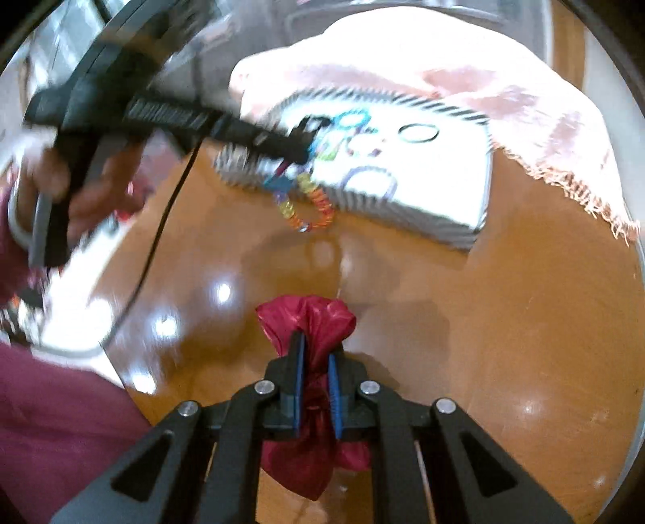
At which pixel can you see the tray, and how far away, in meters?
(444, 226), 0.183 meters

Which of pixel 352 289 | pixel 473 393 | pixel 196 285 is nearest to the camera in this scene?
pixel 473 393

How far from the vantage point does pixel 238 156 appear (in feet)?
0.98

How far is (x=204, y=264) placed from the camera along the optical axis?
26.0 centimetres

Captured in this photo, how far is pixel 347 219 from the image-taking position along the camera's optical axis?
0.24 meters

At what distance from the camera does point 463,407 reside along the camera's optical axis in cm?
13.7

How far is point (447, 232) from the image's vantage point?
0.616 feet

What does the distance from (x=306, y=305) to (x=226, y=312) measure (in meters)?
0.13

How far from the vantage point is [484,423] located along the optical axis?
12.6 cm

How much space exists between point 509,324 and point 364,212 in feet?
0.57

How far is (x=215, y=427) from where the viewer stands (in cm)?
6.3

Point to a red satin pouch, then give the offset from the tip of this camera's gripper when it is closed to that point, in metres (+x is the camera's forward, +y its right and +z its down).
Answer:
[311,323], offset (-0.009, -0.002, -0.013)

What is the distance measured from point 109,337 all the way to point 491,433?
17.43 inches

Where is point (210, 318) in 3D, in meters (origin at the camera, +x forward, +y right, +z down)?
(0.225, -0.100, 0.042)

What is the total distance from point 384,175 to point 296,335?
0.22 metres

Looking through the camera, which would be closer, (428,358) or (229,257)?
(428,358)

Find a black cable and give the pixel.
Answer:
(161, 226)

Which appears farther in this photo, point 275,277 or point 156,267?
point 156,267

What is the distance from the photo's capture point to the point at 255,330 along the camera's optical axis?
0.21m

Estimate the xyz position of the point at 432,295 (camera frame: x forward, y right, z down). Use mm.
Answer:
(185, 98, 16)
